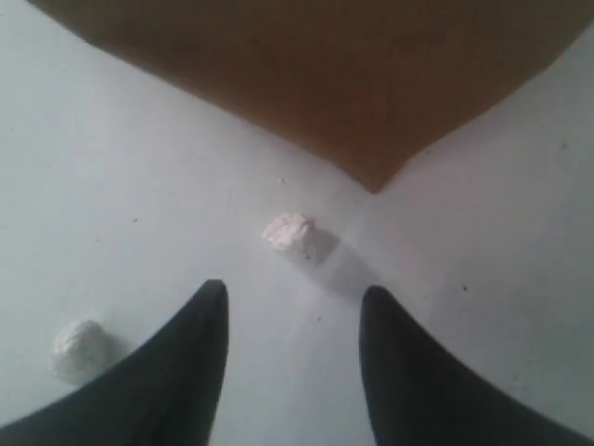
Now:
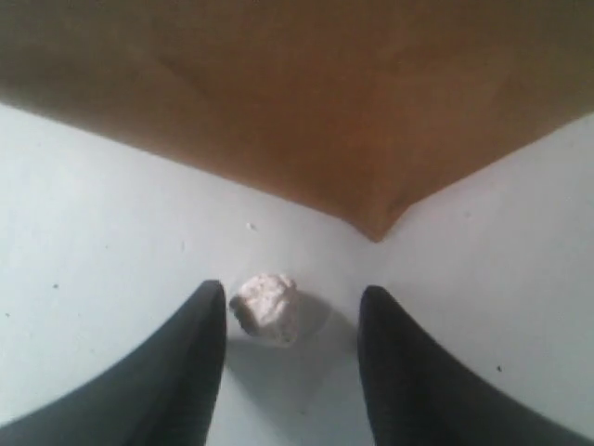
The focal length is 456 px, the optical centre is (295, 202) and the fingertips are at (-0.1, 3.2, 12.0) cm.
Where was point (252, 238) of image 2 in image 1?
[281, 189]
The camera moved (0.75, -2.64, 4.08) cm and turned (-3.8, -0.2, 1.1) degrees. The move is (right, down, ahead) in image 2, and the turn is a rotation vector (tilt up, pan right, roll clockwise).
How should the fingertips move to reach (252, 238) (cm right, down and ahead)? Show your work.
Same point in image 1: (281, 189)
Lens distortion: small
Corrected for the turn = (281, 189) rotated by (3.8, 0.2, -1.1) degrees = (282, 159)
Shift in y = 159 - 238 = -79 px
Pixels from centre = 159 - 202 = -43 px
Depth = (focal length * move down - pixels from centre * move ahead) / shift = (456 * (-2.64) - (-43) * 4.08) / (-79) = (-1203.84 - (-175.44)) / (-79) = -1028.4 / (-79) = 13.0 cm
Right of the camera = (x - centre x) * depth / focal length = (252 - 295) * 13.0 / 456 = -1.2 cm
Down from the camera = (y - centre y) * depth / focal length = (238 - 202) * 13.0 / 456 = 1.0 cm
From the fingertips = (right, down, depth) - fingertips = (-1.2, 1.0, 13.0) - (-0.1, 3.2, 12.0) = (-1.1, -2.2, 1.0) cm
Between the fingers? no
